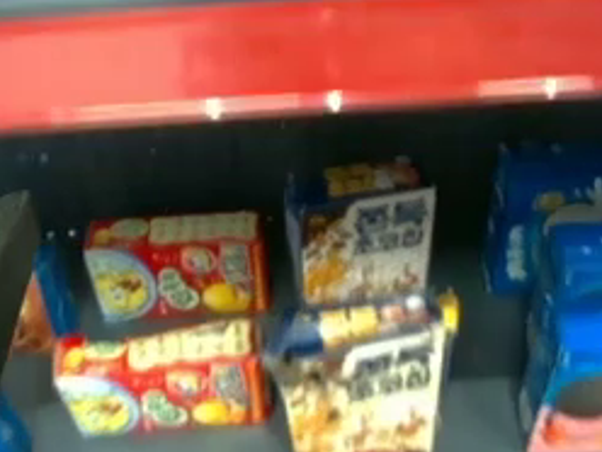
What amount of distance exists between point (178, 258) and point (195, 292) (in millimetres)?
43

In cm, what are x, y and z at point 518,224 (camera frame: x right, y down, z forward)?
(17.6, 0.0, 67.1)

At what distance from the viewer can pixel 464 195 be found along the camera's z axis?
0.76m

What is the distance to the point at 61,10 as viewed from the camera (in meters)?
0.30

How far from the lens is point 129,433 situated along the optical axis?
629 millimetres

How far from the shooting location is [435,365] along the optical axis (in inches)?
20.74

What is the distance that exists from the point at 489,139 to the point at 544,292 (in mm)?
165

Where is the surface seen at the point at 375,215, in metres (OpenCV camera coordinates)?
(0.053, -0.007, 0.605)

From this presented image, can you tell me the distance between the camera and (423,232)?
627 mm

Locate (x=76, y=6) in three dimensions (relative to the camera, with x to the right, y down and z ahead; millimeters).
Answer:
(-83, -79, 296)

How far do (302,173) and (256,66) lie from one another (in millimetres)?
318

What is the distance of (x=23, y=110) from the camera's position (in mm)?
307

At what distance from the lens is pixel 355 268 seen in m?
0.64

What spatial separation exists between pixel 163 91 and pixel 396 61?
87 millimetres

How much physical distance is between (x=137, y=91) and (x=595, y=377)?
380 mm

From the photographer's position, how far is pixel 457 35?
296mm

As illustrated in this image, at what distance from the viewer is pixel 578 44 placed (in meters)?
0.30

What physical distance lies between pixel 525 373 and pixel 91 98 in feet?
1.53
